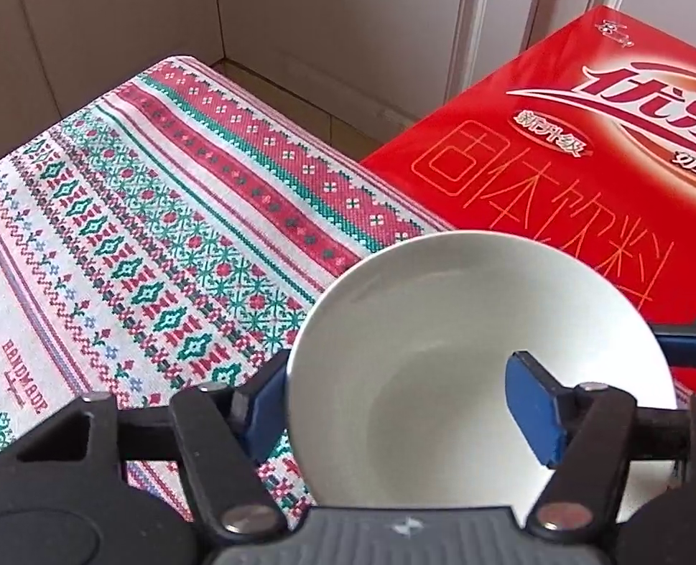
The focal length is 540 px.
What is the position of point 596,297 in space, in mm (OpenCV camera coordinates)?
(76, 6, 152)

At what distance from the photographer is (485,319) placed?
0.169 meters

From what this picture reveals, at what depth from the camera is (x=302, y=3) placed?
795 millimetres

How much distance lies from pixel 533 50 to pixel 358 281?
0.281 meters

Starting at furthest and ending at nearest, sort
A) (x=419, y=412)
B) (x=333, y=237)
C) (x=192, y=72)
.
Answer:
(x=192, y=72) > (x=333, y=237) > (x=419, y=412)

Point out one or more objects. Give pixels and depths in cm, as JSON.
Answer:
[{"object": "white bowl", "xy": [471, 369], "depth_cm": 16.8}, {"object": "patterned tablecloth", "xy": [111, 241], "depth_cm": 23.3}, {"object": "red carton", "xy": [664, 198], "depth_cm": 26.2}]

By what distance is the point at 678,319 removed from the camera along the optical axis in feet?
0.718

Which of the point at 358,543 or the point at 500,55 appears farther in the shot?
the point at 500,55

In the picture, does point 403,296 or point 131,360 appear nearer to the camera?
point 403,296

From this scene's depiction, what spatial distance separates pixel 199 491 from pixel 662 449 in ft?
0.269

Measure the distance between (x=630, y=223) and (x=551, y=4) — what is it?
411 millimetres

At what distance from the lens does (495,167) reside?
0.888ft

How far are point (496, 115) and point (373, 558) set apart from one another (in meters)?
0.286

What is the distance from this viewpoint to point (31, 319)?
0.685ft

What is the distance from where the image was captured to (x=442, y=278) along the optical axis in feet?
0.546

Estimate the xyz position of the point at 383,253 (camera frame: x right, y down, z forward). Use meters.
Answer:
(0.010, -0.008, 0.158)

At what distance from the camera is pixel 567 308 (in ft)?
0.520

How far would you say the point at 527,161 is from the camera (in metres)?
0.275
